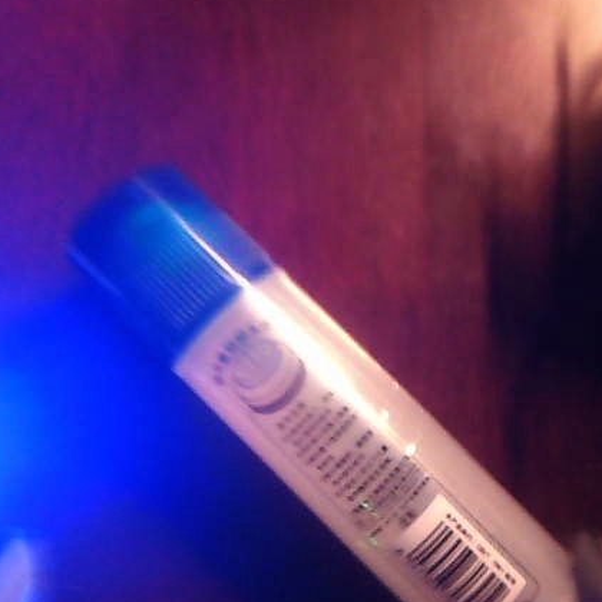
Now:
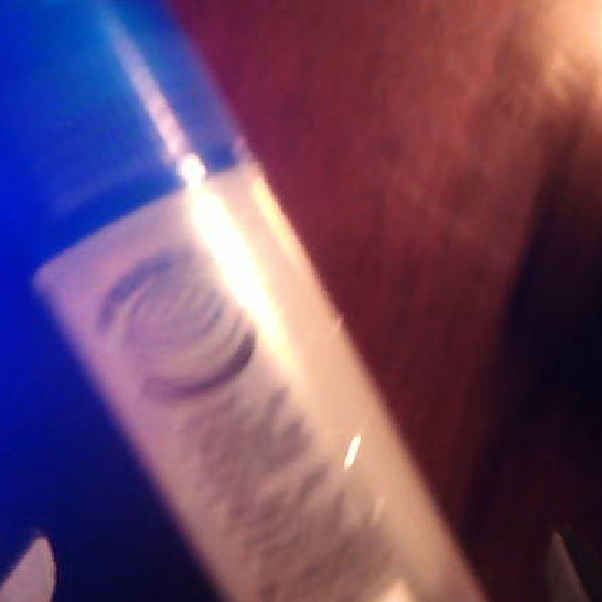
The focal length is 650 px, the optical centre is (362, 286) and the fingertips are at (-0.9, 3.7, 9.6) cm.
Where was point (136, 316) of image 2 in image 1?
[235, 370]
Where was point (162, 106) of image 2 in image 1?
[217, 251]
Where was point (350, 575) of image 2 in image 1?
[404, 492]
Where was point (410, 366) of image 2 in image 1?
[430, 371]
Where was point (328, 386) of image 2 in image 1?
[359, 383]
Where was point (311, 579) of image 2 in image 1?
[382, 501]
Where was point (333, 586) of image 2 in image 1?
[396, 501]
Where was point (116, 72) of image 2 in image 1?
[188, 241]
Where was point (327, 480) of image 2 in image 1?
[373, 436]
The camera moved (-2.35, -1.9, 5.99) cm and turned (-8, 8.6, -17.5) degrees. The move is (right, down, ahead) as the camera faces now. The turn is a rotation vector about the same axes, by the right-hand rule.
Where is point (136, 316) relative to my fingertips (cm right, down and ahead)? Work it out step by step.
In image 1: (235, 370)
Lens distortion: small
Corrected for the turn = (235, 370) rotated by (8, -8.6, 17.5) degrees = (125, 223)
Parallax in y = 223 - 316 = -93 px
Pixels from centre = 223 - 286 = -63 px
Depth = (focal length * move down - pixels from centre * move ahead) / parallax = (650 * (-1.9) - (-63) * 5.99) / (-93) = (-1235 - (-377.37)) / (-93) = -857.63 / (-93) = 9.2 cm
Right of the camera = (x - centre x) * depth / focal length = (136 - 362) * 9.2 / 650 = -3.2 cm
Down from the camera = (y - centre y) * depth / focal length = (316 - 286) * 9.2 / 650 = 0.4 cm
Offset = (right, down, depth) - fingertips = (-3.2, 0.4, 9.2) - (-0.9, 3.7, 9.6) = (-2.3, -3.3, -0.4) cm
Between the fingers? no
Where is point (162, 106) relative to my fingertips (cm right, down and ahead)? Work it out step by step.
In image 1: (217, 251)
Lens distortion: small
Corrected for the turn = (217, 251) rotated by (8, -8.6, 17.5) degrees = (140, 95)
Parallax in x = 140 - 162 = -22 px
Pixels from centre = 140 - 362 = -222 px
Depth = (focal length * move right - pixels from centre * move ahead) / parallax = (650 * (-2.35) - (-222) * 5.99) / (-22) = (-1527.5 - (-1329.78)) / (-22) = -197.72 / (-22) = 9.0 cm
Right of the camera = (x - centre x) * depth / focal length = (162 - 362) * 9.0 / 650 = -2.8 cm
Down from the camera = (y - centre y) * depth / focal length = (106 - 286) * 9.0 / 650 = -2.5 cm
Offset = (right, down, depth) - fingertips = (-2.8, -2.5, 9.0) - (-0.9, 3.7, 9.6) = (-1.9, -6.2, -0.6) cm
Between the fingers? no
